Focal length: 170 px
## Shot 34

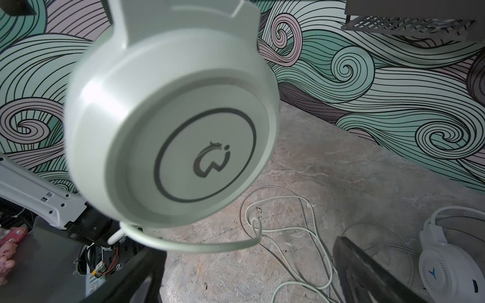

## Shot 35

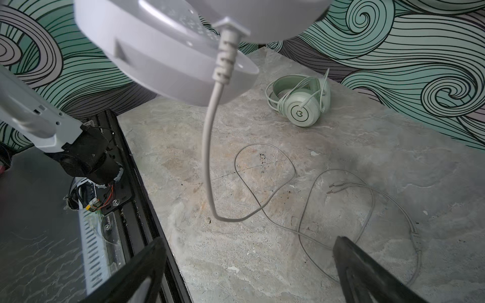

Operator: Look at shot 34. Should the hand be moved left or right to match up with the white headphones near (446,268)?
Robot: Right.
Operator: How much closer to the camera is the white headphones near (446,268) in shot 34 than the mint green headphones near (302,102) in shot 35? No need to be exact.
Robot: 0.18 m.
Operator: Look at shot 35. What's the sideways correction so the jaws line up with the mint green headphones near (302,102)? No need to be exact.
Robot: Right: 0.15 m.
